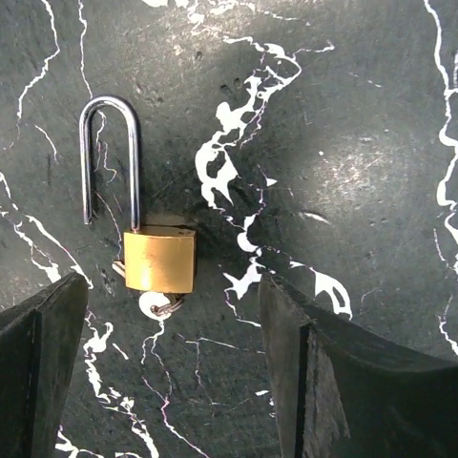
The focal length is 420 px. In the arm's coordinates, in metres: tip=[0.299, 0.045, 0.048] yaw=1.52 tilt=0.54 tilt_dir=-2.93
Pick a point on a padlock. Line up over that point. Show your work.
Padlock: pixel (159, 245)
Going straight down, the gripper lands at: (181, 256)
Gap right in the picture ≈ -0.009 m
Gap up in the picture ≈ 0.005 m
Picture right, in the arm's axes = (cos(yaw), sin(yaw)) = (cos(1.52), sin(1.52)) = (0.051, 0.999)
Picture up, in the arm's axes = (-sin(yaw), cos(yaw)) = (-0.999, 0.051)
Move = gap right × picture right + gap up × picture up = -0.009 × (0.051, 0.999) + 0.005 × (-0.999, 0.051) = (-0.005, -0.009) m
Target = tip + move = (0.299, 0.045) + (-0.005, -0.009) = (0.294, 0.036) m
Distance to move = √((-0.005)² + (-0.009)²) = 0.010 m
Lined up to begin with (within 0.02 m)? 0.010 < 0.02, so yes
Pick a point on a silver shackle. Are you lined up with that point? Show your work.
Silver shackle: pixel (106, 100)
Going straight down, the gripper lands at: (181, 256)
Gap right in the picture ≈ -0.031 m
Gap up in the picture ≈ 0.061 m
Picture right, in the arm's axes = (cos(yaw), sin(yaw)) = (cos(1.52), sin(1.52)) = (0.051, 0.999)
Picture up, in the arm's axes = (-sin(yaw), cos(yaw)) = (-0.999, 0.051)
Move = gap right × picture right + gap up × picture up = -0.031 × (0.051, 0.999) + 0.061 × (-0.999, 0.051) = (-0.063, -0.028) m
Target = tip + move = (0.299, 0.045) + (-0.063, -0.028) = (0.236, 0.017) m
Distance to move = √((-0.063)² + (-0.028)²) = 0.069 m
Lined up (within 0.02 m)? 0.069 ≥ 0.02, so no
